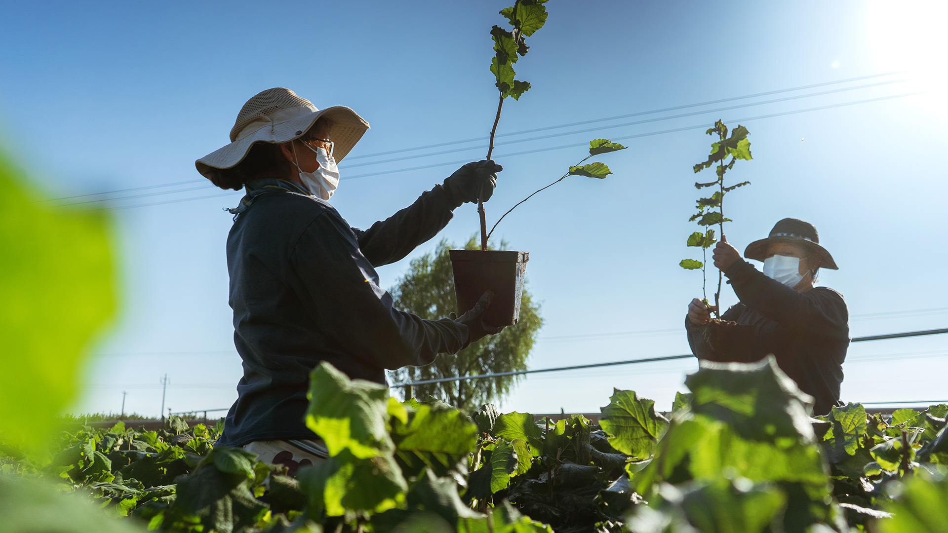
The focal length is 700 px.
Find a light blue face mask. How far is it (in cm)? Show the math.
Location: (320, 174)
Endpoints: (304, 142), (330, 197)
Span in the image = √((330 - 304)² + (197 - 142)²) = 61 px
True span ≈ 13.7 cm
Depth = focal length × true span / span in the image = 700 × 13.7 / 61 = 157.2 cm
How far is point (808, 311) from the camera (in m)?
2.262
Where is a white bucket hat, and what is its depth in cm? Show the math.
Location: (282, 127)
Endpoints: (194, 161), (361, 118)
Span in the image = √((361 - 194)² + (161 - 118)²) = 172 px
True span ≈ 36.5 cm
Depth = focal length × true span / span in the image = 700 × 36.5 / 172 = 148.5 cm
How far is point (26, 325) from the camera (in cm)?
37.5
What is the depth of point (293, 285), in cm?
116.9
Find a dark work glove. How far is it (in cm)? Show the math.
Location: (472, 181)
Endpoints: (448, 194), (502, 167)
Span in the image = √((502 - 448)² + (194 - 167)²) = 60 px
True span ≈ 14.9 cm
Depth = focal length × true span / span in the image = 700 × 14.9 / 60 = 173.8 cm
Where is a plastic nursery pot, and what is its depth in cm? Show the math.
Location: (490, 278)
Endpoints: (457, 249), (520, 317)
Span in the image = √((520 - 457)² + (317 - 249)²) = 93 px
True span ≈ 18.9 cm
Depth = focal length × true span / span in the image = 700 × 18.9 / 93 = 142.3 cm
